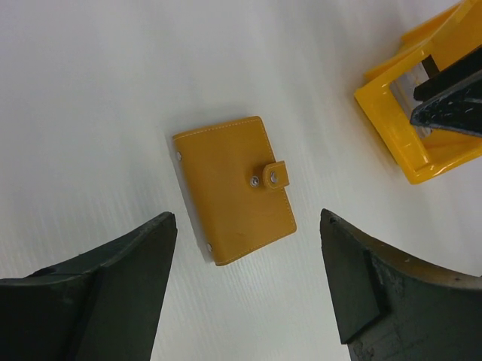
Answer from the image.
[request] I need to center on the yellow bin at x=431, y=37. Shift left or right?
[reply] Right.
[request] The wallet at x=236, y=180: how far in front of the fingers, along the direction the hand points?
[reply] ~6.7 cm.
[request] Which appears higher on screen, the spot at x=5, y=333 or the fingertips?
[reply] The fingertips.
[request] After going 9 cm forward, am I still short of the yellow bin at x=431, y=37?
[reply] Yes.
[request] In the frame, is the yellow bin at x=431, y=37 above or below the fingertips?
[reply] Above.
